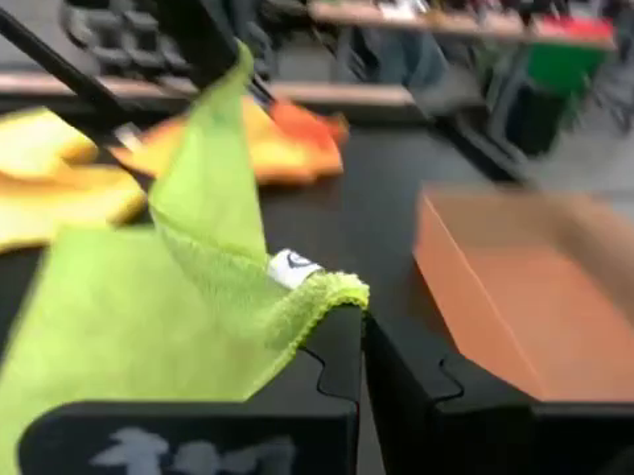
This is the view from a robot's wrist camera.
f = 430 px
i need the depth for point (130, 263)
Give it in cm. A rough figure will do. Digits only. 35
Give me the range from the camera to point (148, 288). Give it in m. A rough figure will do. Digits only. 0.33
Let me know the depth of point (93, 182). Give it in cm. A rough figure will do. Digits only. 43
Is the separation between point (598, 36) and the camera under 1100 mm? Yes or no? No
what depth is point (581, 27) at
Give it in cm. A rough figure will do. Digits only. 239
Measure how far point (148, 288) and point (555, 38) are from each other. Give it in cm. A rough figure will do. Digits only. 272
